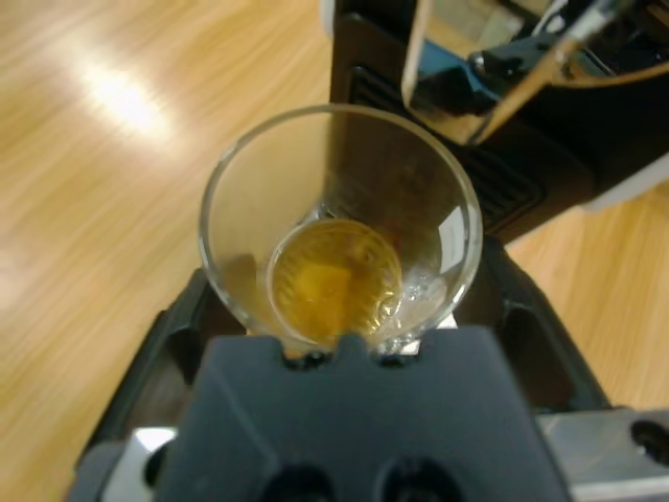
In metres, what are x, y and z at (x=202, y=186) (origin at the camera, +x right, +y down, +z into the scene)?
(-0.087, -0.053, 0.193)

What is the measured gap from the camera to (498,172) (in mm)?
94

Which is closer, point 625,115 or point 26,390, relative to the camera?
point 625,115

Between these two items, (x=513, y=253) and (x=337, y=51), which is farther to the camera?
(x=513, y=253)

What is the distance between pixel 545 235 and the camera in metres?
0.222

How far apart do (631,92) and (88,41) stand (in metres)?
0.313

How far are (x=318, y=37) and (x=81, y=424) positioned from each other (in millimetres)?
301

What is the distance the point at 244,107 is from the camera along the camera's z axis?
8.52 inches

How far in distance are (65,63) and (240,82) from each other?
0.119 metres

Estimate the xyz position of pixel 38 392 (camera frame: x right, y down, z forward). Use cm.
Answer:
(-14.8, 5.9, 14.7)

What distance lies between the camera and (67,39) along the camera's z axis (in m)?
0.212

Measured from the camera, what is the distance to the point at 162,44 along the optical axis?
0.731 feet

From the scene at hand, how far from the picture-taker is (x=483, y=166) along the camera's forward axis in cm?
9.5

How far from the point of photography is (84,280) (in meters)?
0.166

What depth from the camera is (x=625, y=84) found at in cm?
6.1

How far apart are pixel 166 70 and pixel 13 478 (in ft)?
0.830

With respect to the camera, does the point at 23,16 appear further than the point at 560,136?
Yes

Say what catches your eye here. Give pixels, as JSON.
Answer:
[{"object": "small clear glass tumbler", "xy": [340, 224]}, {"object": "little translucent amber-brown coffee", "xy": [332, 276]}]
